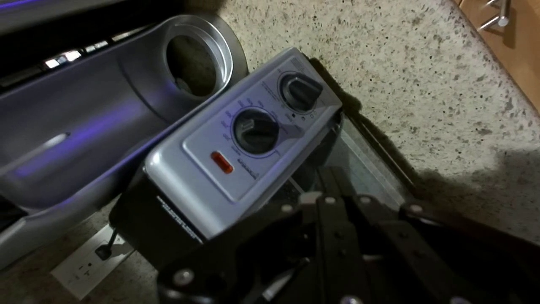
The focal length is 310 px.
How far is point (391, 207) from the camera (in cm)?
33.3
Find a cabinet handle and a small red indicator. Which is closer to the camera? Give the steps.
Cabinet handle: at (501, 19), depth ≈ 38.0 cm
Small red indicator: at (224, 165), depth ≈ 23.4 cm
Comparison: 23.4 < 38.0
Closer: small red indicator
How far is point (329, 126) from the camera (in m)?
0.304
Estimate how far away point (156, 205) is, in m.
0.251
